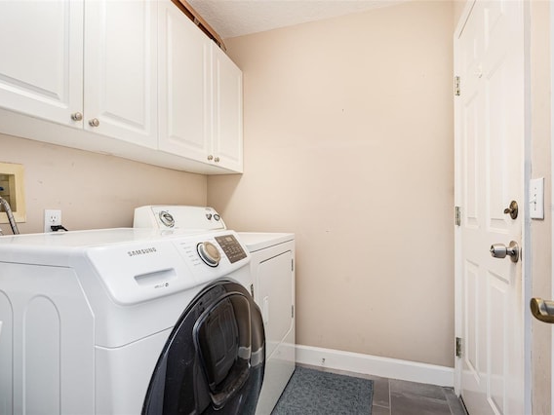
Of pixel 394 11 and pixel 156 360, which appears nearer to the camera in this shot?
pixel 156 360

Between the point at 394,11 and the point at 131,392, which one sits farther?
the point at 394,11

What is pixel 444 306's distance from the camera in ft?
6.15

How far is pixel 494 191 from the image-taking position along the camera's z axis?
47.8 inches

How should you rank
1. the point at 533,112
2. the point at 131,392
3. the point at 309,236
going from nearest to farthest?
the point at 131,392, the point at 533,112, the point at 309,236

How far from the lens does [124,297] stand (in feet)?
2.10

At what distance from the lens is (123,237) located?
983 millimetres

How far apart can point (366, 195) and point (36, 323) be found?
1.82 metres

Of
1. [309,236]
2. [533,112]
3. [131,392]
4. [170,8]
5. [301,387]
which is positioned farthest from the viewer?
[309,236]

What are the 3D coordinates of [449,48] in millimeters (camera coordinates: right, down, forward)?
(1070, -993, 1864)

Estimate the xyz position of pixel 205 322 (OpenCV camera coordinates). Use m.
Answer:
(-0.21, 0.33, 0.84)

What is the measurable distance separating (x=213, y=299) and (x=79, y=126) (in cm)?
81

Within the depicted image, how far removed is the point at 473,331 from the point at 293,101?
1.79 metres

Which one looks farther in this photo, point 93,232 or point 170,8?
point 170,8

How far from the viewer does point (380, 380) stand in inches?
75.1

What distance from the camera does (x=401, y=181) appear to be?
1.96 m

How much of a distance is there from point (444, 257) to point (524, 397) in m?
1.06

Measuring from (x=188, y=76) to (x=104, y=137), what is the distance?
671mm

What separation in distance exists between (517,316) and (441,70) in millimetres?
1530

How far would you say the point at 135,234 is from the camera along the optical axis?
112 cm

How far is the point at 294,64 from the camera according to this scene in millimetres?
2197

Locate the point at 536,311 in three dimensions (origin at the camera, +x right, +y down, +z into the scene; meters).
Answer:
(0.47, 0.19, 0.54)

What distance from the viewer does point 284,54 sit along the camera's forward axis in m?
2.22
